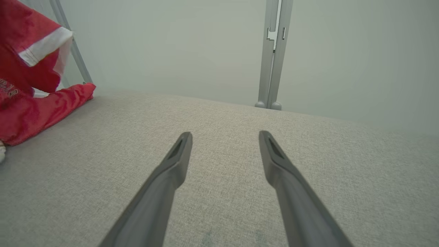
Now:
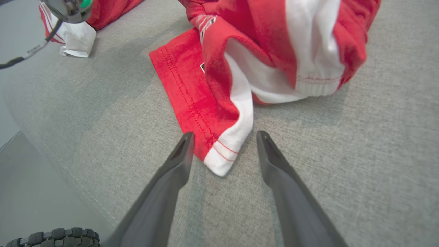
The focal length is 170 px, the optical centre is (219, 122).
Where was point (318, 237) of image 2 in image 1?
on the gripper
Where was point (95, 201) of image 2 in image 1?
out of view
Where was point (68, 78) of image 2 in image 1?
out of view
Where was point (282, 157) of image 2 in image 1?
on the gripper
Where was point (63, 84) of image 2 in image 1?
out of view
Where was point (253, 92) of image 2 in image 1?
out of view
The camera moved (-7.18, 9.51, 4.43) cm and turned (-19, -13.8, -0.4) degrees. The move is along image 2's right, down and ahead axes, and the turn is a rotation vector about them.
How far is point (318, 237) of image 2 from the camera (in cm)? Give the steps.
In image 1: it moves with the camera, so can't triangulate
Depth: about 5.3 cm
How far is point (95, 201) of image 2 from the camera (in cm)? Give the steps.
In image 1: out of view, so can't triangulate
Depth: about 13.2 cm
